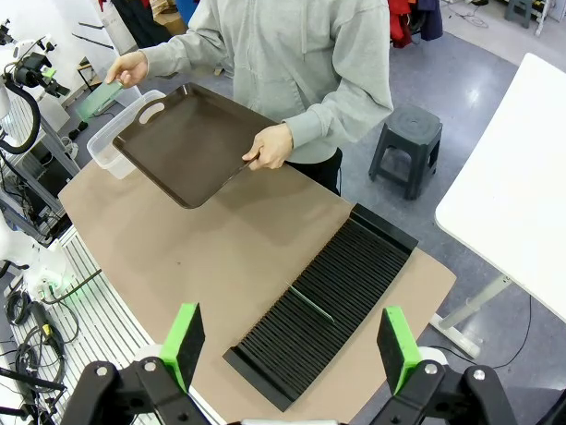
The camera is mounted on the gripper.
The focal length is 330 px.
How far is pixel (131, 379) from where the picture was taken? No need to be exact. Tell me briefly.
Depth: 9cm.
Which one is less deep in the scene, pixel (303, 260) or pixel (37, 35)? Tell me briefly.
Pixel (303, 260), it seems.
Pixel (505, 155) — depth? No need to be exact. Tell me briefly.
Estimated at 85cm.
